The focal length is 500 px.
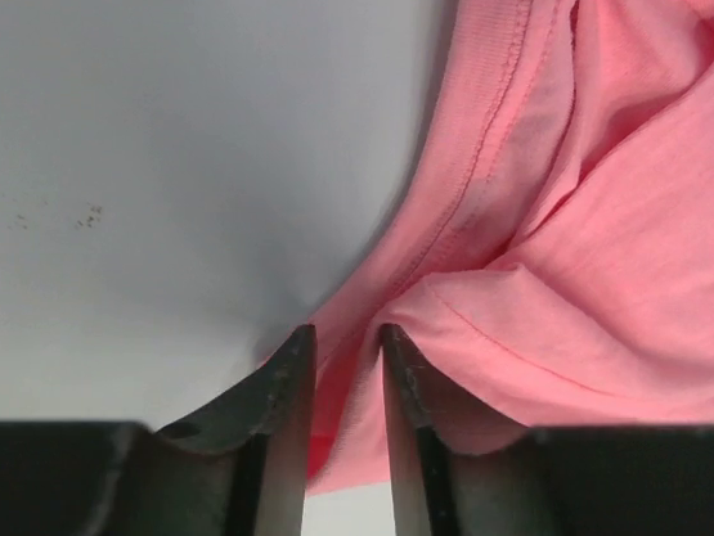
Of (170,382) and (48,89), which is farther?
(170,382)

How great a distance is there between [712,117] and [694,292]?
0.06m

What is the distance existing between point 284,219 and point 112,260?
4.5cm

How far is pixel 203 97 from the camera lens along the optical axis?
0.11 meters

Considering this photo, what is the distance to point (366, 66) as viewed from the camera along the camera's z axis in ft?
0.40

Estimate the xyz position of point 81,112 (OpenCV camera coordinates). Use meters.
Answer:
(-0.060, -0.034, 0.109)

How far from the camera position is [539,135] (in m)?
0.13

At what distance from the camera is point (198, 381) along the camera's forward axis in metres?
0.15

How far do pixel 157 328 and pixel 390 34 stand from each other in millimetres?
99

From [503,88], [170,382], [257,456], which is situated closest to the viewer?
[257,456]

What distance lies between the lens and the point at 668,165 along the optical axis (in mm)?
143

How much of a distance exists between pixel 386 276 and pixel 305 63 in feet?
0.20

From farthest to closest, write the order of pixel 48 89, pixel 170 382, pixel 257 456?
1. pixel 170 382
2. pixel 48 89
3. pixel 257 456

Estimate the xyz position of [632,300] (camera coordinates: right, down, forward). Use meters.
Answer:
(0.092, 0.011, 0.168)

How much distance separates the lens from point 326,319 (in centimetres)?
15.1

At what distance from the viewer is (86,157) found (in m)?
0.11

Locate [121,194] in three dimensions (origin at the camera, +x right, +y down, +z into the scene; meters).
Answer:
(-0.057, -0.018, 0.119)

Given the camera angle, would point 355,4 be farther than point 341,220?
No

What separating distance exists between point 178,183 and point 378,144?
0.05 m

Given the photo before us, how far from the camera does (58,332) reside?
133 mm

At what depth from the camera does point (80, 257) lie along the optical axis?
124 mm

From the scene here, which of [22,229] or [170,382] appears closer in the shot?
[22,229]

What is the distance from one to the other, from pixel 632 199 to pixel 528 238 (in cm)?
3.3
